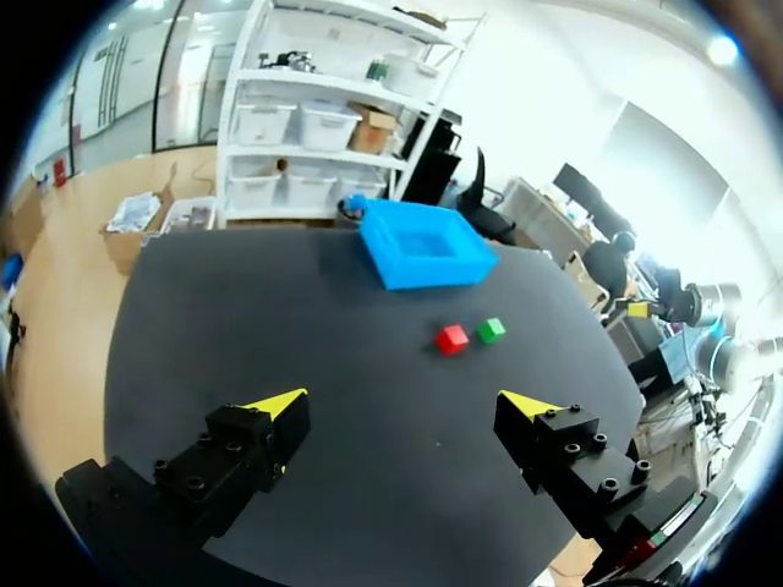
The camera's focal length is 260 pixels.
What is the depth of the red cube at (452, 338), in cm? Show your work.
True size: about 4.5 cm
Edge pixels: (438, 346), (465, 332)
Apparent size = sqrt((465 - 438)^2 + (346 - 332)^2) = 30 px
Distance = focal length * true size / apparent size = 260 * 4.5 / 30 = 39.0 cm
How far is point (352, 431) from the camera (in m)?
0.25
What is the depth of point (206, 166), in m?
1.64
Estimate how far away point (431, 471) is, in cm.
24.7
